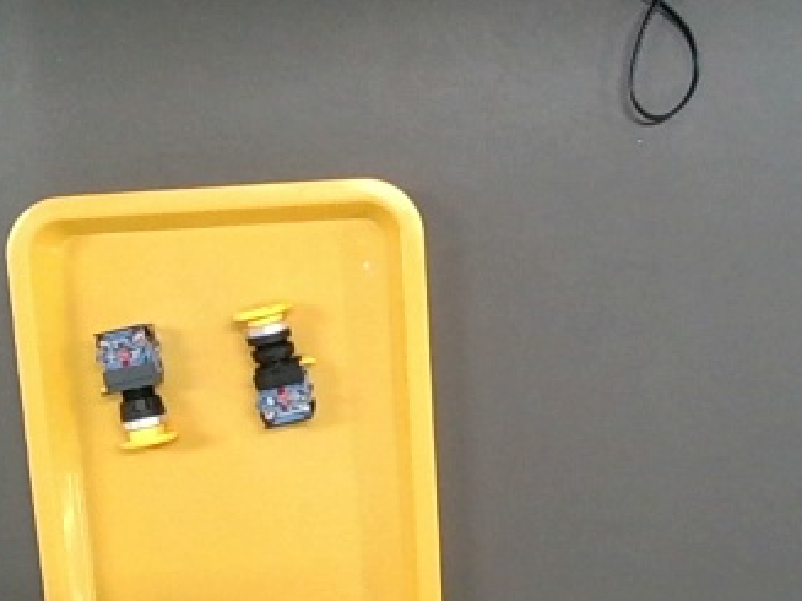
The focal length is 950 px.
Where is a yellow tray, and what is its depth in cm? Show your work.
Location: (241, 555)
Edges: (28, 450), (432, 427)
Apparent size = √((432 − 28)² + (450 − 427)²) = 405 px
Physical size ≈ 26.6 cm
Distance = focal length × physical size ÷ apparent size = 950 × 26.6 ÷ 405 = 62.4 cm
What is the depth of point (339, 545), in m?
0.65
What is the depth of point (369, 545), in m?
0.65
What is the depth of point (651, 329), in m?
0.63
